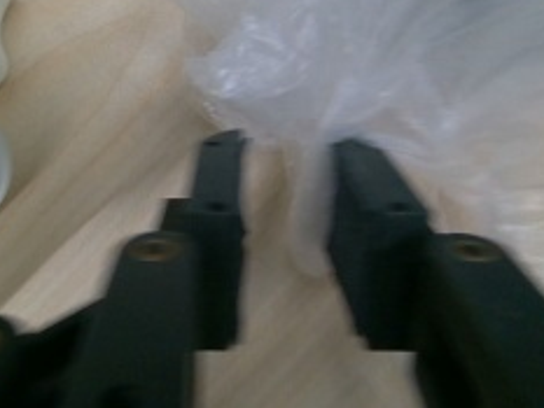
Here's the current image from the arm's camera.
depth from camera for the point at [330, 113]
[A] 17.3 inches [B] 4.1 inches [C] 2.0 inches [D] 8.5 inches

B

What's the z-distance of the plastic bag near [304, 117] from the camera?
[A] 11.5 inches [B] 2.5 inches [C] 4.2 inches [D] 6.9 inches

C

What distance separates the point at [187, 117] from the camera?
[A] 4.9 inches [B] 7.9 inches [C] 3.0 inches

A

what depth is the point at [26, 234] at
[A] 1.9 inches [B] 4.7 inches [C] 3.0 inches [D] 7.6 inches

B

